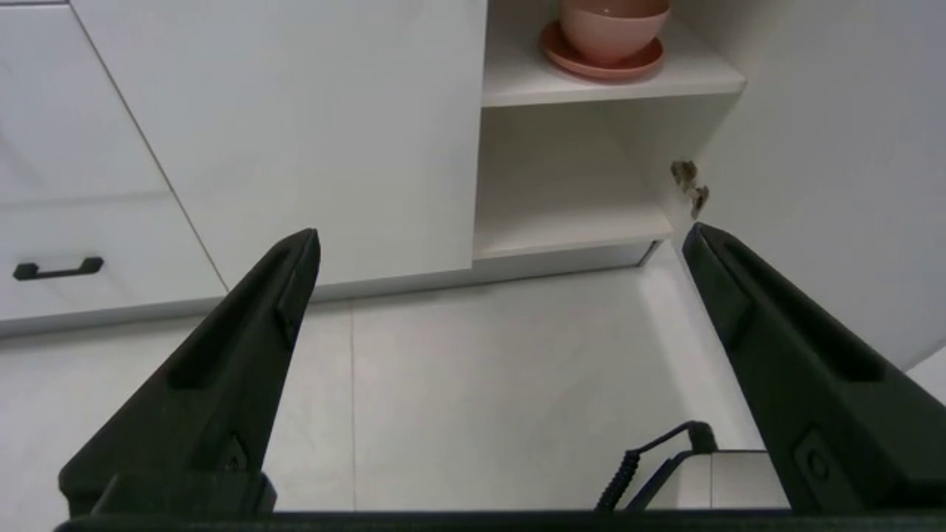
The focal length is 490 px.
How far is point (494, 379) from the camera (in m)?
0.807
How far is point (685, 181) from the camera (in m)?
0.815
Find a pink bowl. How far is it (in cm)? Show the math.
Position in the image: (609, 27)
Edge pixels: (563, 32), (657, 32)
Size in pixels = 657 - 563 = 94 px
Physical size: about 11.9 cm
Distance = focal length * physical size / size in pixels = 490 * 11.9 / 94 = 62.0 cm
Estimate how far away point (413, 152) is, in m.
0.633
